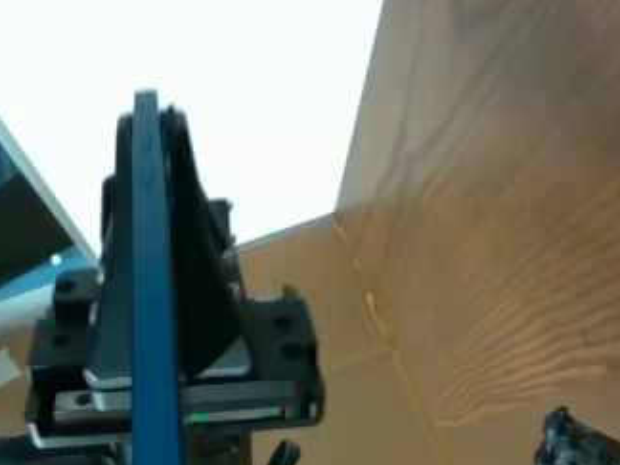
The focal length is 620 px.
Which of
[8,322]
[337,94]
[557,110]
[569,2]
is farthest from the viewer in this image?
[8,322]

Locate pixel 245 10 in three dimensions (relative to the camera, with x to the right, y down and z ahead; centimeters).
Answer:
(-5.4, -18.0, 51.0)

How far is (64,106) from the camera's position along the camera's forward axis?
0.526 m

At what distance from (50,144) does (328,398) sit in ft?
1.673

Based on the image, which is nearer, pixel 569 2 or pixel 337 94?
pixel 569 2

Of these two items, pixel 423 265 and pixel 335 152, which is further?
pixel 335 152

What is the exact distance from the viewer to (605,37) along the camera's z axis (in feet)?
1.158

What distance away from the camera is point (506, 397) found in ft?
1.977

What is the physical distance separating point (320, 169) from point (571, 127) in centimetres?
43.8

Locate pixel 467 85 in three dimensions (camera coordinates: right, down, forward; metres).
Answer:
(0.113, -0.108, 0.492)

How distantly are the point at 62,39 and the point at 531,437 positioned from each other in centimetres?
52.2

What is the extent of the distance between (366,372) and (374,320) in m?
0.076

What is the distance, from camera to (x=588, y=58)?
0.369 m

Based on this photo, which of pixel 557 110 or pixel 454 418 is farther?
pixel 454 418

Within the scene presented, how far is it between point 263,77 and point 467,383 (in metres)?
0.381

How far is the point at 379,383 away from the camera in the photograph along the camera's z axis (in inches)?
34.50

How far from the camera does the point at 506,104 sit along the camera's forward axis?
45.3 cm

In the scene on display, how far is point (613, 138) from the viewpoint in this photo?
14.59 inches

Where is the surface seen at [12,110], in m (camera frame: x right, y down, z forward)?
(-0.254, -0.106, 0.503)

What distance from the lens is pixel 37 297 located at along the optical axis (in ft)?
2.867

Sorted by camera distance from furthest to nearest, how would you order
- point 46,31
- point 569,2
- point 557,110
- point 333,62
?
1. point 333,62
2. point 46,31
3. point 557,110
4. point 569,2

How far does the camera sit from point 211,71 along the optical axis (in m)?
0.560

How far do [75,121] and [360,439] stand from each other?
1.832ft
